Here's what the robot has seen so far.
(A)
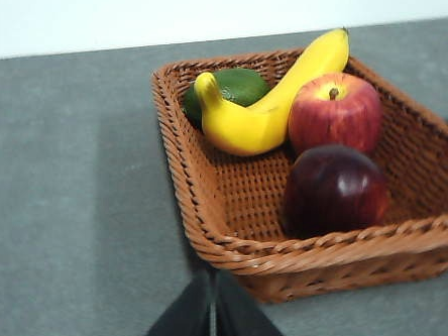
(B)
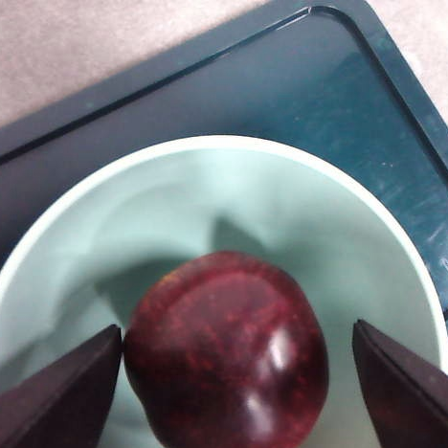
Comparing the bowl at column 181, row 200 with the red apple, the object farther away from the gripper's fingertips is the bowl.
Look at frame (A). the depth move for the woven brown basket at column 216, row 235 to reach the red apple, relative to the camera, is farther
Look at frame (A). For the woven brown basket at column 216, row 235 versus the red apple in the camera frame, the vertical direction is down.
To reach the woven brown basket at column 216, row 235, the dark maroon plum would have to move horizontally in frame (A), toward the left.
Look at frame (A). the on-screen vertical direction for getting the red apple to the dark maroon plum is down
